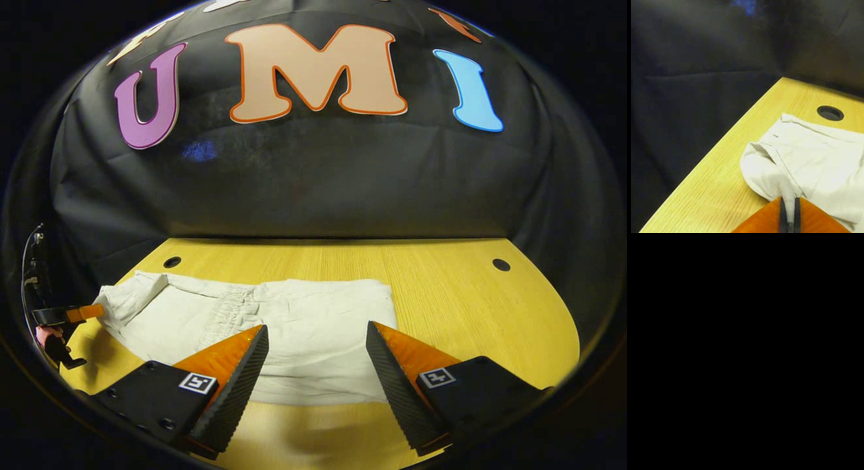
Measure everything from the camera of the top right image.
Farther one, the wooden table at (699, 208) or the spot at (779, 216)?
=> the wooden table at (699, 208)
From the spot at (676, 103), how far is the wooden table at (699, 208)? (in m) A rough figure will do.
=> about 0.37 meters
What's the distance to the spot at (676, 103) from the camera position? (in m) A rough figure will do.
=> about 0.48 meters
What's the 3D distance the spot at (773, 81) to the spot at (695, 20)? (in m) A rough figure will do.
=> about 0.26 meters
